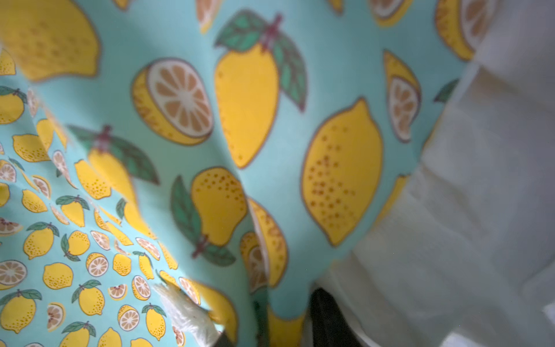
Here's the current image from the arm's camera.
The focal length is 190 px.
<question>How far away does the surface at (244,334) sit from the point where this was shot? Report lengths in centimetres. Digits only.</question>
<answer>6.8</answer>
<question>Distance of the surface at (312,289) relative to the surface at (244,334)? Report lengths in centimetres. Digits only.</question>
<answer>2.8</answer>
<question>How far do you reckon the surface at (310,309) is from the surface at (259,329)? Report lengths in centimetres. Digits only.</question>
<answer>2.2</answer>
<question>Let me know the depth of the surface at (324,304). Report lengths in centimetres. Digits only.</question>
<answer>7.7</answer>
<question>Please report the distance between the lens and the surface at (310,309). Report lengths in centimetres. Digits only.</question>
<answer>7.9</answer>
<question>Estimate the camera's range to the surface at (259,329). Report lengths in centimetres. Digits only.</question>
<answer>6.8</answer>
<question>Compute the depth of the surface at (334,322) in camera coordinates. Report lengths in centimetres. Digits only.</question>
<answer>7.0</answer>
